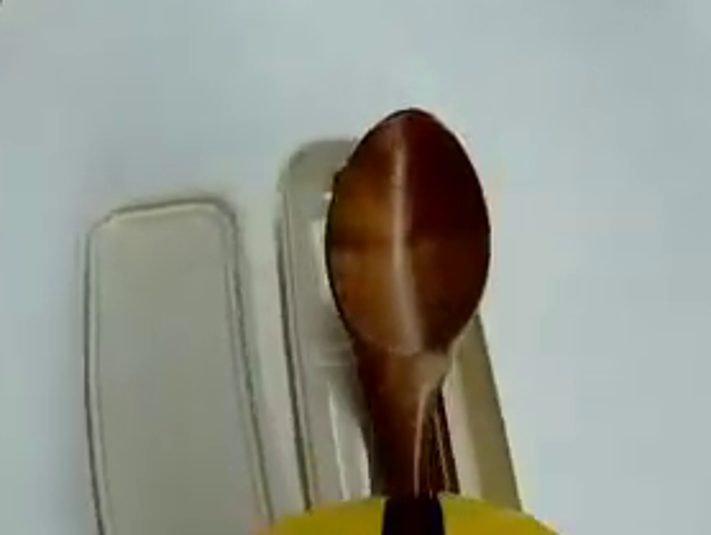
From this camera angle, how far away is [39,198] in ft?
0.582

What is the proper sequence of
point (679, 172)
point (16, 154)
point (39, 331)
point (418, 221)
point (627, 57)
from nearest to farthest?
1. point (418, 221)
2. point (39, 331)
3. point (16, 154)
4. point (679, 172)
5. point (627, 57)

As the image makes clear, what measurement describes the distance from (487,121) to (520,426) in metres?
0.120

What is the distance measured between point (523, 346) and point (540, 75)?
5.15 inches

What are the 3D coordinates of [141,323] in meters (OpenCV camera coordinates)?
(-0.067, 0.018, 0.161)

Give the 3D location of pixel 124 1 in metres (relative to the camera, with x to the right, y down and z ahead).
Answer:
(-0.118, -0.131, 0.228)

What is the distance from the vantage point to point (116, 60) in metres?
0.210

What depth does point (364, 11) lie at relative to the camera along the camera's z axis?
0.234 meters

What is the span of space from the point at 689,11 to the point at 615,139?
16.6cm

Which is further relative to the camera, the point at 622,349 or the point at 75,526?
the point at 622,349

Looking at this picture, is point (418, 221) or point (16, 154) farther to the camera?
point (16, 154)

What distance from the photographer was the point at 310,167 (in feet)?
0.603

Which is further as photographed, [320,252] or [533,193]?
[533,193]

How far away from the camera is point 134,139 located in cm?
19.1

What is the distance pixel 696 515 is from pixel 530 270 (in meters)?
0.108

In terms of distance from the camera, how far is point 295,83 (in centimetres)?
20.9

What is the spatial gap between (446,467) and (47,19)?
0.884 feet

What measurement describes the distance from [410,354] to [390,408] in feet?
0.047

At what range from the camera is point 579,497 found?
14.6 centimetres

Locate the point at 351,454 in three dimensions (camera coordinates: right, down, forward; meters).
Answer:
(-0.002, 0.052, 0.145)

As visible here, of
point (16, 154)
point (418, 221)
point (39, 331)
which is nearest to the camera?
point (418, 221)

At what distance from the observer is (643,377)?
0.165m

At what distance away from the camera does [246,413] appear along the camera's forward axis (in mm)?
152
